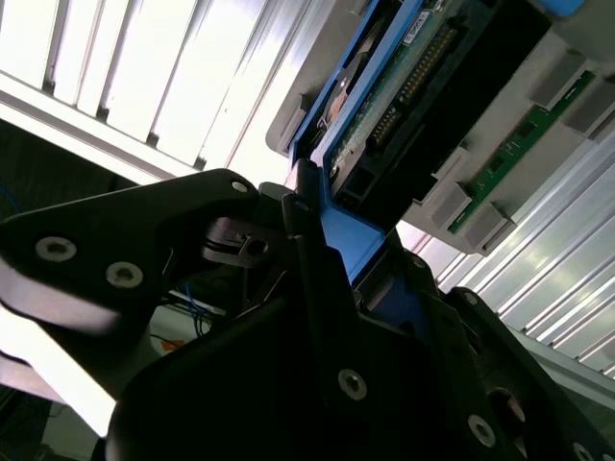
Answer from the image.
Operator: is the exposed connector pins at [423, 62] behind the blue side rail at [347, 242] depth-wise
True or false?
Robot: false
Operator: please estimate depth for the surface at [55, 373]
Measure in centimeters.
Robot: 6.7 cm
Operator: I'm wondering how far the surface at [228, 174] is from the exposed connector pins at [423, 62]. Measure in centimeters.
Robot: 6.6 cm
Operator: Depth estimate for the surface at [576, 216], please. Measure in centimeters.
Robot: 31.9 cm
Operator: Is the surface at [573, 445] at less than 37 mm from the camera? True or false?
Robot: false
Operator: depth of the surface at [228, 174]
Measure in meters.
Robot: 0.113 m
